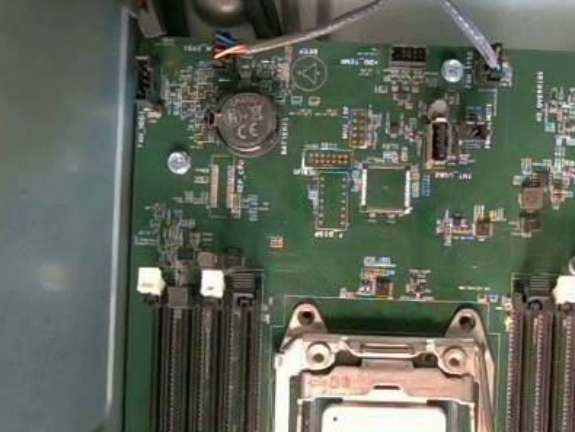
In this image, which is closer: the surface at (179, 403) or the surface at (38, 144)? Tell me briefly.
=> It's the surface at (38, 144).
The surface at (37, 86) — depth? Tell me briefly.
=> I'd estimate 155 millimetres.
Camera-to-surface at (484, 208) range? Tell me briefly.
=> I'd say 195 millimetres.
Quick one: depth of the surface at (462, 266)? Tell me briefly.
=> That's 195 millimetres.
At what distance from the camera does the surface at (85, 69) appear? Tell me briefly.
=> Around 180 millimetres.
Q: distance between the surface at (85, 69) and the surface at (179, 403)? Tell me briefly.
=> Straight line: 114 millimetres.
